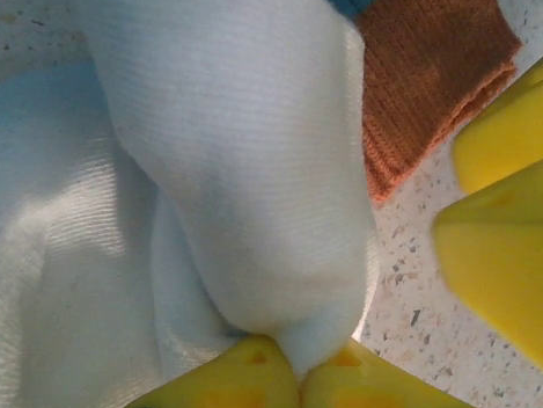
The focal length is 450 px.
### From this vantage point, how far off is the partly rolled white fabric sock at (234, 131)?
The z-distance from the camera to the partly rolled white fabric sock at (234, 131) is 6.5 centimeters.

### Give me the range from the camera to the surface at (444, 203).
Relative to the camera, the surface at (444, 203) sits at a depth of 14.4 centimeters.

### How far is the surface at (219, 111) from where the picture was taken?
The surface at (219, 111) is at a depth of 6.4 centimeters.

### How far from the partly rolled white fabric sock at (234, 131) is the surface at (444, 203)?
The distance from the surface at (444, 203) to the partly rolled white fabric sock at (234, 131) is 10.1 centimeters.

### Is the separation between the surface at (284, 300) and the camera under 18 centimeters?
yes

### How far is the surface at (284, 300) to the surface at (39, 384)?
Measured point to point, the surface at (284, 300) and the surface at (39, 384) are 4.9 centimeters apart.

### need distance the surface at (219, 111) to the surface at (461, 307)
distance from the surface at (219, 111) to the surface at (461, 307) is roughly 12.1 centimeters

### ok so the surface at (461, 307) and the surface at (95, 129), which one is further away from the camera in this shot
Comparing how far the surface at (461, 307) and the surface at (95, 129) are from the camera, the farther is the surface at (461, 307).

